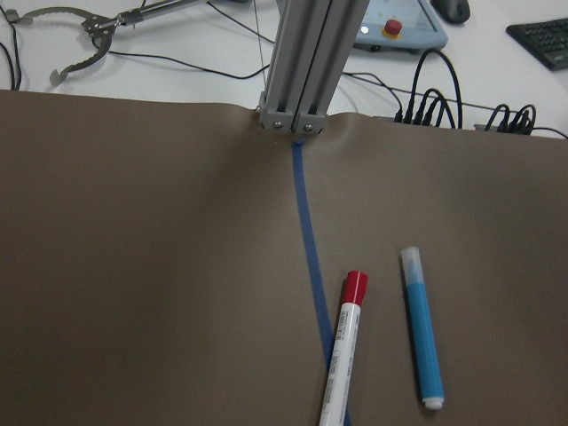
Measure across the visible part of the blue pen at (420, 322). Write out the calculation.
Real size ≈ 13.2 cm
Endpoints: (408, 247), (435, 409)
Size in pixels = √((435 − 408)² + (409 − 247)²) = 164 px
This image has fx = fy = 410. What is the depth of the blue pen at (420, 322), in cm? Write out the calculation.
Distance = focal length × real size ÷ size in pixels = 410 × 13.2 ÷ 164 = 33.0 cm
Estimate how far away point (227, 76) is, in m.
0.624
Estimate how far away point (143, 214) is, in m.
0.342
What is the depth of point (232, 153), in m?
0.397
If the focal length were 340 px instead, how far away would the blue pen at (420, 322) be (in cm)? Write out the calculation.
Distance = focal length × real size ÷ size in pixels = 340 × 13.2 ÷ 164 = 27.4 cm
